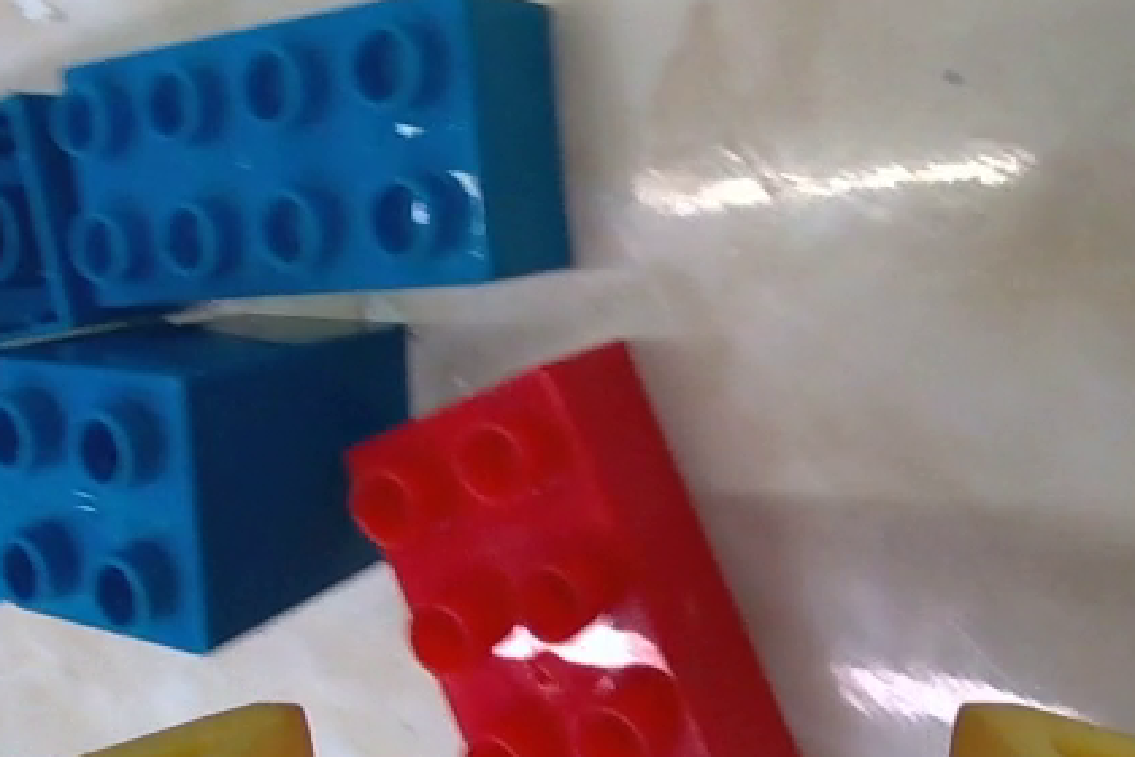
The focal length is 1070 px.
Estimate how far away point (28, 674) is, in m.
0.195
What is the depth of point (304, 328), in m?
0.140
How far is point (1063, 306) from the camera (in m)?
0.107
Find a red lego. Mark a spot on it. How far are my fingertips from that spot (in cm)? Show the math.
Where the fingertips would meet: pixel (631, 756), depth ≈ 9.3 cm
Red lego: pixel (579, 633), depth ≈ 11.5 cm
Forward = object depth − fingertip depth = 11.5 − 9.3 = 2.2 cm
Right of the fingertips ≈ -0.6 cm
Down from the fingertips ≈ -0.5 cm
Distance = √(forward² + right² + down²) = √(2.2² + (-0.6)² + (-0.5)²) = 2.3 cm
